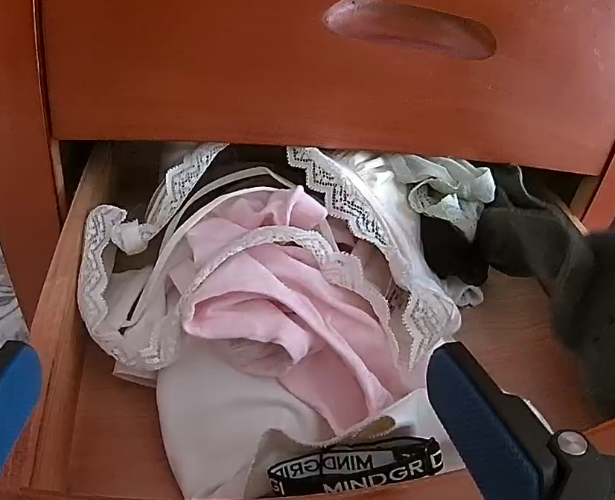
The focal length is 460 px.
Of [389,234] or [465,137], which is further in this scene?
[465,137]

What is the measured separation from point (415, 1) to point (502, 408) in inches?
7.66

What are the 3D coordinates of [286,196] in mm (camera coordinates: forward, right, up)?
(210, -10, 25)

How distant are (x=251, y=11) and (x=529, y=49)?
0.16 meters

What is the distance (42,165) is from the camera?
8.54 inches

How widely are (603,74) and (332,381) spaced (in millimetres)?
266

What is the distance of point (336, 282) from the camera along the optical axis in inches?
8.04

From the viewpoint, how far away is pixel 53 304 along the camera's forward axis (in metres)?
0.18

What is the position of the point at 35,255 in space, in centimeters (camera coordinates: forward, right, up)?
(25.6, -17.3, -0.6)

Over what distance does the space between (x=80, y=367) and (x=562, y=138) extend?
0.34 m

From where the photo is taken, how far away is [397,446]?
0.17 m

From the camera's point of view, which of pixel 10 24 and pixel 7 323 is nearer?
pixel 10 24

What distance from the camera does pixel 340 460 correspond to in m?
0.17

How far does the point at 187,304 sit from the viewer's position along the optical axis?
7.26 inches

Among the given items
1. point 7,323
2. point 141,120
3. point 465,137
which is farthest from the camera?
point 7,323

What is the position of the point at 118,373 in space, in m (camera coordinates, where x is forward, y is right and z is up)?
(0.213, -0.094, -0.065)

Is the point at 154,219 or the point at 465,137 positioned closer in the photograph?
the point at 154,219

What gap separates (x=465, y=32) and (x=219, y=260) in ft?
0.58

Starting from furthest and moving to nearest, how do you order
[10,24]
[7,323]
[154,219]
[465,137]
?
[7,323] > [465,137] > [154,219] > [10,24]

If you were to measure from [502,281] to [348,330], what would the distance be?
8.40 inches

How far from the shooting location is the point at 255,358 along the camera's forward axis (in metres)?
0.20

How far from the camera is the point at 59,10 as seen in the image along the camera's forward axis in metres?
0.17

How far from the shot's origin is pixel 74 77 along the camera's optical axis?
19.3 cm
